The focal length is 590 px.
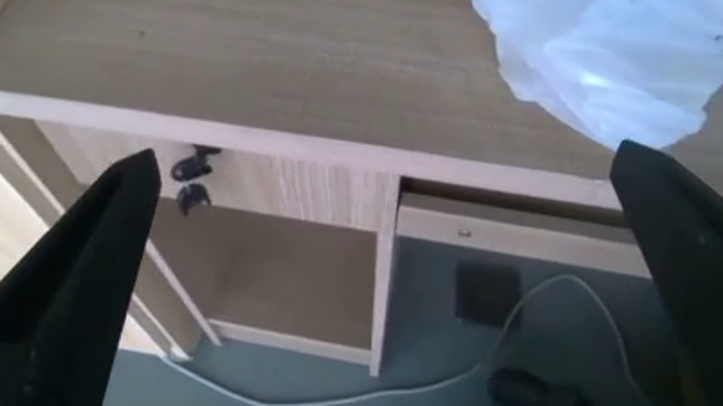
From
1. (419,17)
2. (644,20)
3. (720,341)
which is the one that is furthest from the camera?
(419,17)

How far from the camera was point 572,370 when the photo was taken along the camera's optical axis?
947mm

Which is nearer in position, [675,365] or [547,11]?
[547,11]

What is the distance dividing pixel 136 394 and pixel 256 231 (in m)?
0.32

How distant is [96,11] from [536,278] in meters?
0.83

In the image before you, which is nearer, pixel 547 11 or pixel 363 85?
pixel 547 11

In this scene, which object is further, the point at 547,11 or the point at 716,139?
the point at 716,139

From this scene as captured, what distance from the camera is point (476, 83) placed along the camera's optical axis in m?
0.38

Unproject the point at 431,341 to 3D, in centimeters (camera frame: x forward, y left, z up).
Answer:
(96.9, -11.3, -22.5)

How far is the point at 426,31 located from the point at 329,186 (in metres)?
0.13

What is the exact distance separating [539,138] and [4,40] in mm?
367

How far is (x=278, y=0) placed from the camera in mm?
415

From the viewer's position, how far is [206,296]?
846 mm

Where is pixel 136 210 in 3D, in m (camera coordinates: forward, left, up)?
(0.114, 0.045, -0.001)

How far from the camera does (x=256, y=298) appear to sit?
0.89 metres

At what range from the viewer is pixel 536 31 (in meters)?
0.32

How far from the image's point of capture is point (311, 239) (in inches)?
37.29

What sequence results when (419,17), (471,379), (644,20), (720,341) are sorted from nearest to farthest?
(720,341) → (644,20) → (419,17) → (471,379)

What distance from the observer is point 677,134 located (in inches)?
12.76

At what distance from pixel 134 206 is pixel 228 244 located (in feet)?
2.66

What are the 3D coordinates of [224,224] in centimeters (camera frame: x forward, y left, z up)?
(87.9, 20.8, -3.3)

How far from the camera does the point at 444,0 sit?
1.371 feet

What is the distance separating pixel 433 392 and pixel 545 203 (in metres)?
0.57
